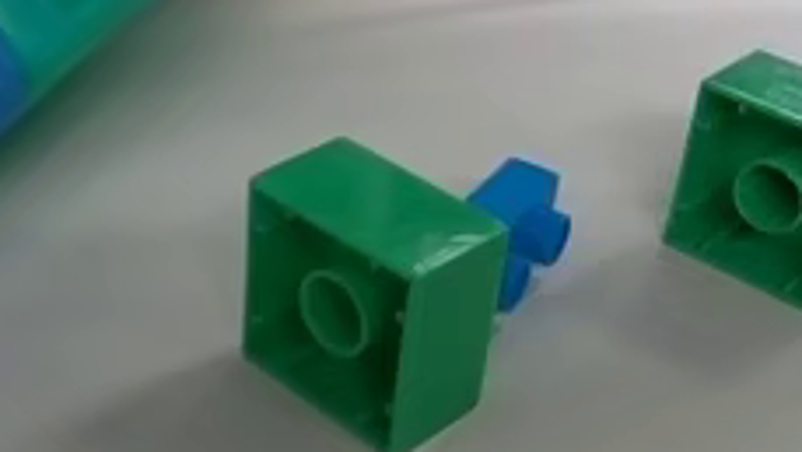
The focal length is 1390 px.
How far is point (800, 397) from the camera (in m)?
0.208
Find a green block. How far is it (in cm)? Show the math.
Location: (376, 271)
Edge pixels: (249, 232), (486, 361)
Apparent size = √((486 - 249)² + (361 - 232)²) = 270 px
True size ≈ 3.8 cm
Depth = focal length × true size / apparent size = 1390 × 3.8 / 270 = 19.6 cm
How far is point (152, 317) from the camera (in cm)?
21.4
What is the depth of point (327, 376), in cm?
19.7
